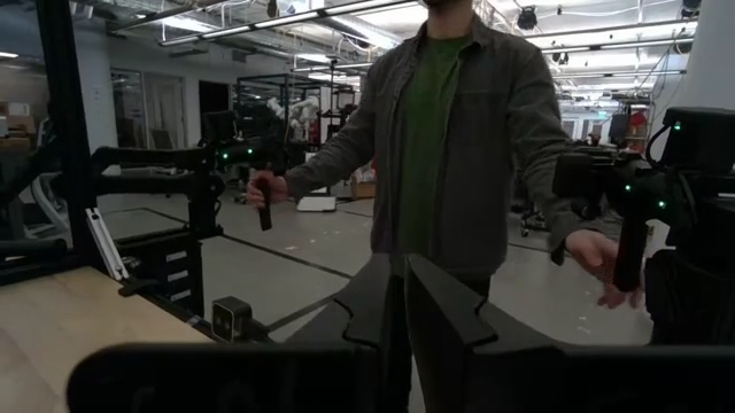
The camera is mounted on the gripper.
Q: Which one is closer to the lens, the point at (98, 115) or the point at (317, 318), in this image? Answer in a sentence.
A: Of the two, the point at (98, 115) and the point at (317, 318), the one nearest the camera is the point at (317, 318).
Q: Does the camera see the point at (300, 232) from a shorter distance than the point at (412, 273)?
A: No.
Q: What's the range from the camera to the point at (636, 336) in cm? Answer in a sentence.
A: Seen from the camera, the point at (636, 336) lies at a depth of 221 cm.
Q: How far into the scene is the point at (252, 85), counting from the camera in cm? Answer in a sentence.
A: Seen from the camera, the point at (252, 85) lies at a depth of 551 cm.
Q: Depth of the point at (697, 65) from the viewer in cm? Answer in a sentence.
A: From where the picture was taken, the point at (697, 65) is about 201 cm away.
